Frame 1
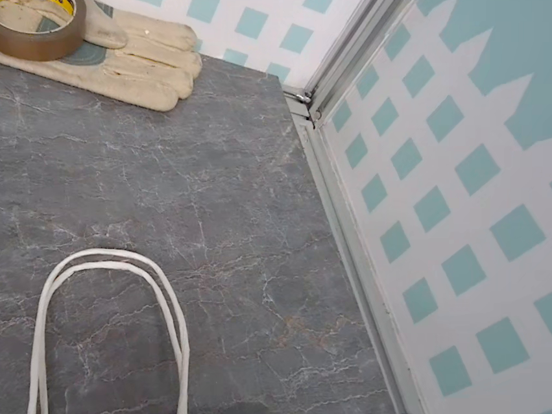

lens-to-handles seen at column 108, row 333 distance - 24.9 cm
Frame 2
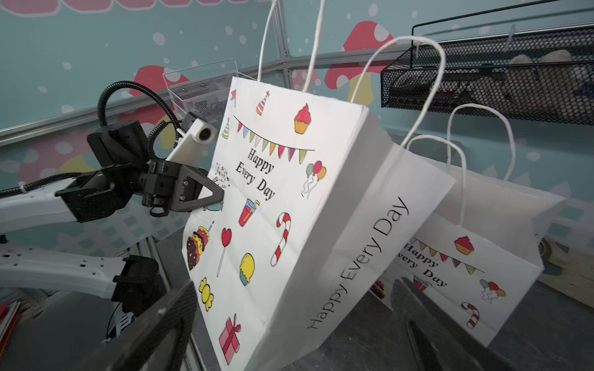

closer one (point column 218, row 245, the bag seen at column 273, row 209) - the bag seen at column 273, row 209
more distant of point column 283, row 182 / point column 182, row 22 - point column 182, row 22
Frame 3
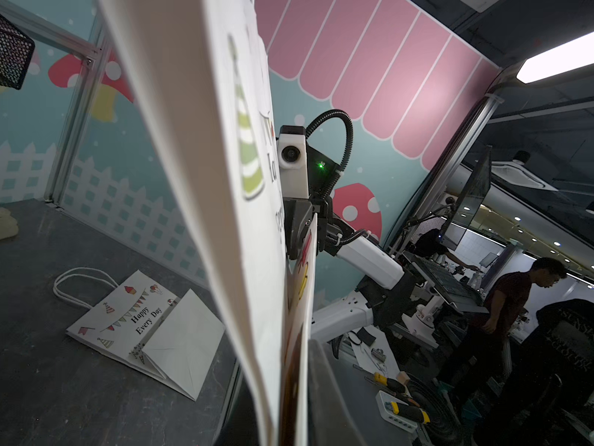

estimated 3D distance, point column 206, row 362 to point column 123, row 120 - 67.8 cm
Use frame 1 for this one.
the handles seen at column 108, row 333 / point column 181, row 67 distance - 28.2 cm
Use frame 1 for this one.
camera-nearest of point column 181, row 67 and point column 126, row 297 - point column 126, row 297
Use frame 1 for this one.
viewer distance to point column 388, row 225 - 46.5 cm
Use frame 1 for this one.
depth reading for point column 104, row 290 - 26.4 cm
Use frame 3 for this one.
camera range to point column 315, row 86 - 68.9 cm
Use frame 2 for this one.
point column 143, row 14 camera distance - 58.0 cm
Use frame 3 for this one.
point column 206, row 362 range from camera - 54.9 cm
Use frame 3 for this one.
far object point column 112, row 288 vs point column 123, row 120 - point column 123, row 120
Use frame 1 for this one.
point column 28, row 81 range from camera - 33.9 cm
